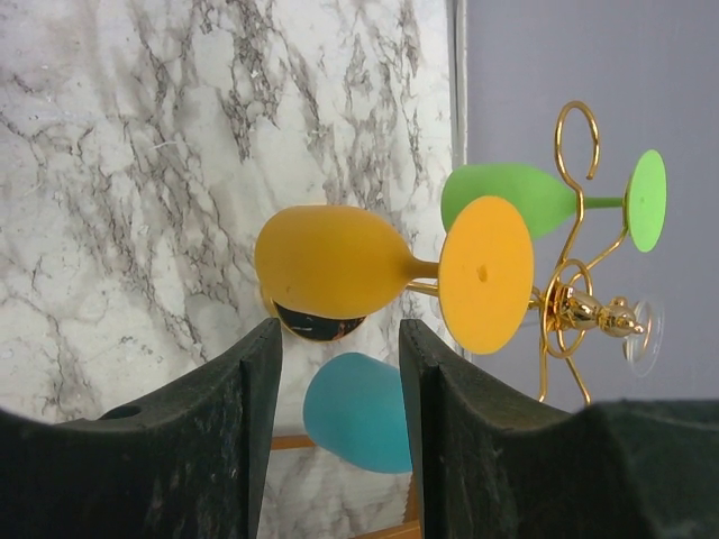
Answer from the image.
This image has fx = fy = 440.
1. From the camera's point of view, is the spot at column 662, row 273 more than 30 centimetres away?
yes
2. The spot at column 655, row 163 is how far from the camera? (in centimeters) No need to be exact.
33
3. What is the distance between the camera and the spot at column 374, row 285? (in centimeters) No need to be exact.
26
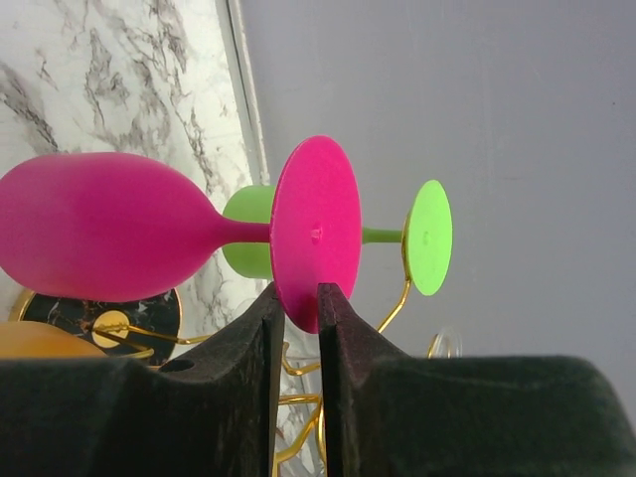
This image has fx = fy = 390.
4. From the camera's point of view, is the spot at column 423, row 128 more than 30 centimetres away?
yes
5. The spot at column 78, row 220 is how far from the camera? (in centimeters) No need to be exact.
16
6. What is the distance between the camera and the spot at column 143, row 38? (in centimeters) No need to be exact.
41
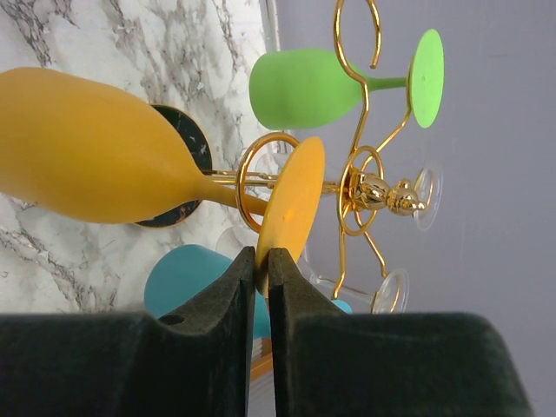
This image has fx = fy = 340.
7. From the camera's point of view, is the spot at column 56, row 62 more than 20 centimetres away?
yes
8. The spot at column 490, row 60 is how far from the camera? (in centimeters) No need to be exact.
40
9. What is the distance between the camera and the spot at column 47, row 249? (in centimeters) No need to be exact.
36
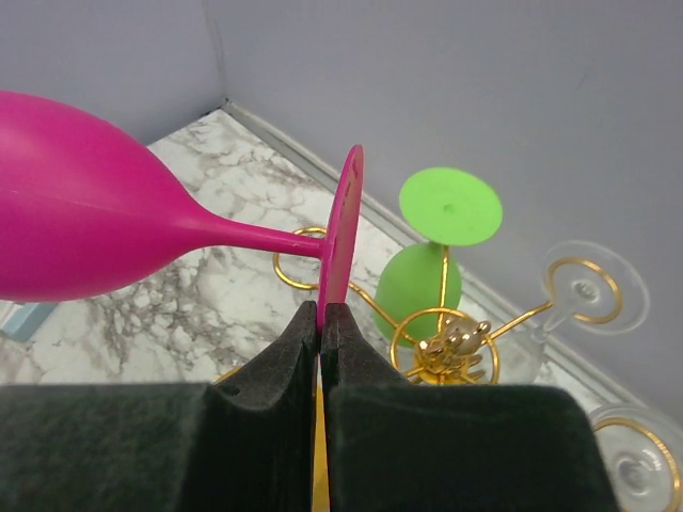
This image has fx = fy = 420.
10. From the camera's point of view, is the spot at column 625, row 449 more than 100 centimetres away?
no
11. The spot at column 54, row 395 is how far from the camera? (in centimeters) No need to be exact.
3
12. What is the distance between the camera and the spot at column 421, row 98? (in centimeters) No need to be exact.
53
